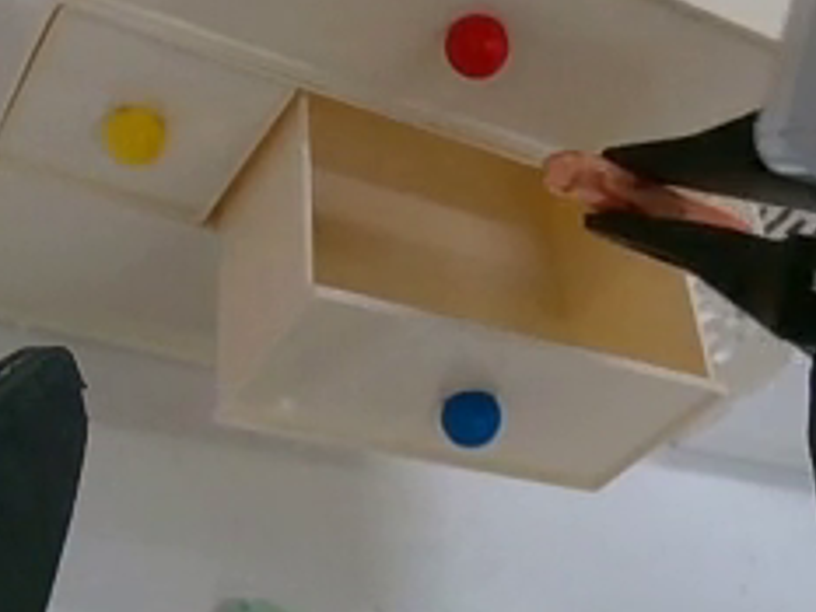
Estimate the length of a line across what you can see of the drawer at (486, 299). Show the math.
Real size ≈ 15.9 cm
Edge pixels: (226, 252), (698, 338)
Size in the image = sqrt((698 - 226)^2 + (338 - 252)^2) = 480 px
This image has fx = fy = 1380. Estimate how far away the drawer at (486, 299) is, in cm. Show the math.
Distance = focal length * real size / size in the image = 1380 * 15.9 / 480 = 45.7 cm
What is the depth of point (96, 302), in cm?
49.5
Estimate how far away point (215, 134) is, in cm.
43.1
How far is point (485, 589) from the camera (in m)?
0.543
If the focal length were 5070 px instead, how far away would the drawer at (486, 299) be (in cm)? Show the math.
Distance = focal length * real size / size in the image = 5070 * 15.9 / 480 = 167.9 cm
